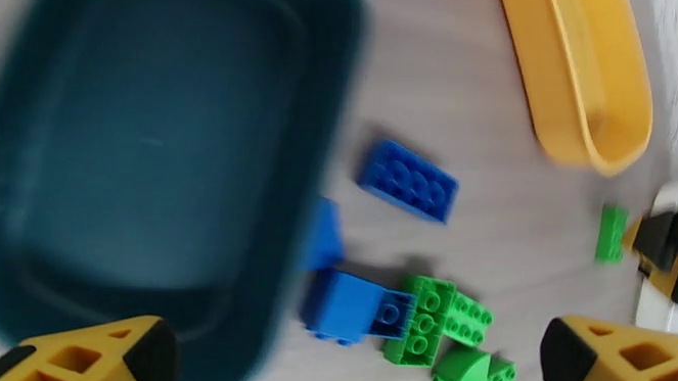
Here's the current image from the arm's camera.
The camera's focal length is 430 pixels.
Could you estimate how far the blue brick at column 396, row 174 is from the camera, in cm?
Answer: 26.8 centimetres
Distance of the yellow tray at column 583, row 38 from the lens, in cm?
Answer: 40.8 centimetres
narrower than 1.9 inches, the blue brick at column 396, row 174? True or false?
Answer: true
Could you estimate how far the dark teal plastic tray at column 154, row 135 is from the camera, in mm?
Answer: 219 millimetres
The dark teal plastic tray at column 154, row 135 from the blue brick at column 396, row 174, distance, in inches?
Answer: 5.8 inches
